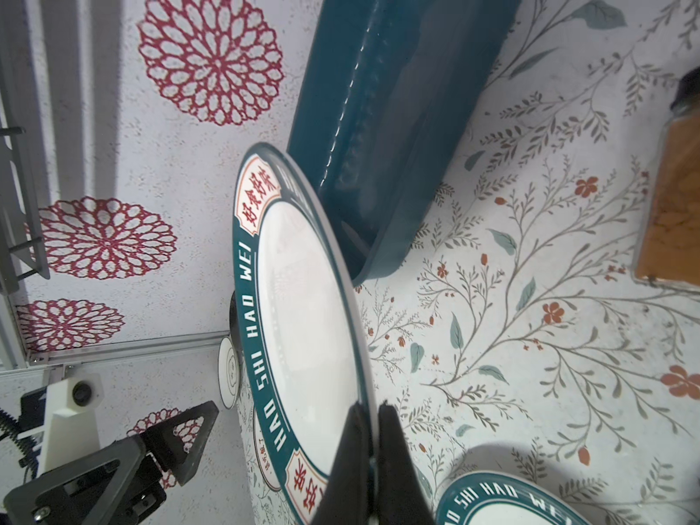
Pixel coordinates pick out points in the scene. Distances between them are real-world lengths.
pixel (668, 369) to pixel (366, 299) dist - 11.3 in
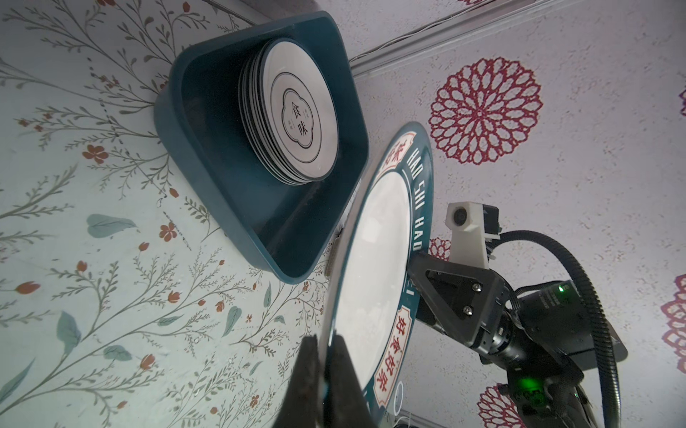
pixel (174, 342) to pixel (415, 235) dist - 9.9 in
